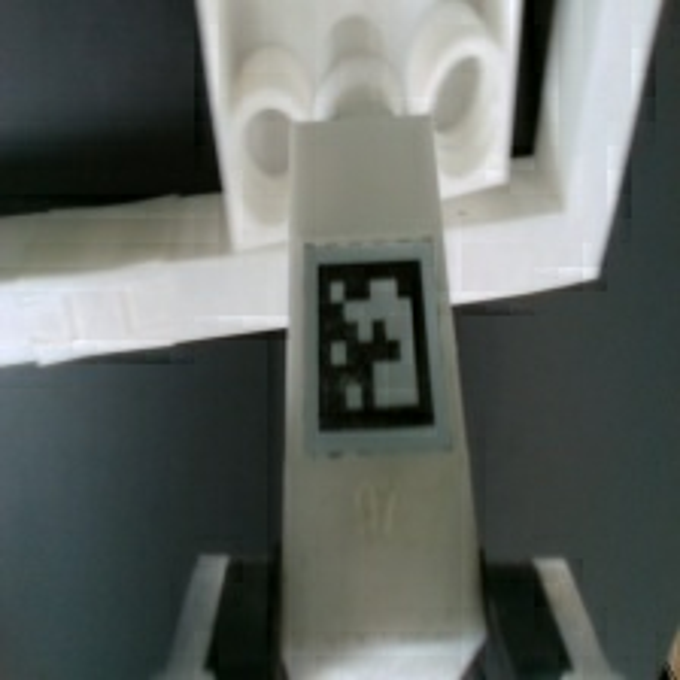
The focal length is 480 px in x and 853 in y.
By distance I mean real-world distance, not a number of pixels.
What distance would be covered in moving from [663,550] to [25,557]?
1.266ft

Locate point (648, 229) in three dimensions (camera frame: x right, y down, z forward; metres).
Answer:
(0.144, -0.028, 0.229)

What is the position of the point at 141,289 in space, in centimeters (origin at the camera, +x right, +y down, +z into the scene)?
(-7.5, -0.9, 17.7)

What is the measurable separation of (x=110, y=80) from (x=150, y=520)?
0.447ft

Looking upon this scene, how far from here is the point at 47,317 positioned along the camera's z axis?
176mm

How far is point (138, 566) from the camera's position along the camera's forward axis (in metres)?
0.27

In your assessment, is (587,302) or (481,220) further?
(587,302)

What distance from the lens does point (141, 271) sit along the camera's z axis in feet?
0.57

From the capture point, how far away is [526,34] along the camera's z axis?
189mm

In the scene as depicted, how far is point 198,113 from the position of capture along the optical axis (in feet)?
0.62

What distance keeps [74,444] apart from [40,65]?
0.11 m

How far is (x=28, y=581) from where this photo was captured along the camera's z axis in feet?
0.87

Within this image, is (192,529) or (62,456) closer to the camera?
(62,456)

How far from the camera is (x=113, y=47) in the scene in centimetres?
17.6

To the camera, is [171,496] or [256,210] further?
[171,496]

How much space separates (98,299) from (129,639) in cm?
16.3

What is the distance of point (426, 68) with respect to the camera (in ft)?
0.56

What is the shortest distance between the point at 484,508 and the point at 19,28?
25.7cm

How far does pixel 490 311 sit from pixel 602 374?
0.237ft

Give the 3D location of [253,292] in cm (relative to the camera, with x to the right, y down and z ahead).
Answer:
(-3.5, -0.9, 18.3)

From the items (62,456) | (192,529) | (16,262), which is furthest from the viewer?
(192,529)

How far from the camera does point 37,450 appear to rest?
23.5 centimetres

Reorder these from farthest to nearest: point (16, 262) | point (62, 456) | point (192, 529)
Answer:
point (192, 529) → point (62, 456) → point (16, 262)
